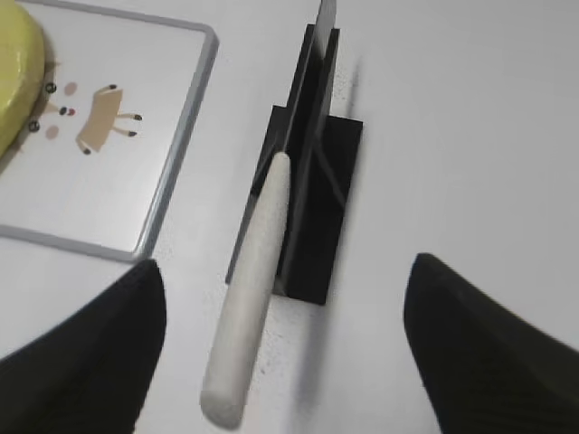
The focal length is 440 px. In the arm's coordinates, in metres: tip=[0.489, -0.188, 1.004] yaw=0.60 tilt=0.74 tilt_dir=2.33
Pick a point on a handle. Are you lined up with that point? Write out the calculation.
Handle: pixel (249, 316)
Spot straight below the gripper: (325, 322)
Offset right in the image: about -0.026 m
Offset up in the image: about -0.002 m
Image right, in the arm's axes = (cos(yaw), sin(yaw)) = (cos(0.60), sin(0.60)) = (0.825, 0.565)
Image up, in the arm's axes = (-sin(yaw), cos(yaw)) = (-0.565, 0.825)
Move = offset right * image right + offset up * image up = -0.026 * (0.825, 0.565) + (-0.002) * (-0.565, 0.825) = (-0.020, -0.016) m
New position = tip + move = (0.489, -0.188) + (-0.020, -0.016) = (0.469, -0.204) m
Length of the move = sqrt((-0.020)^2 + (-0.016)^2) = 0.026 m
Lined up (within 0.02 m)? 0.026 >= 0.02, so no
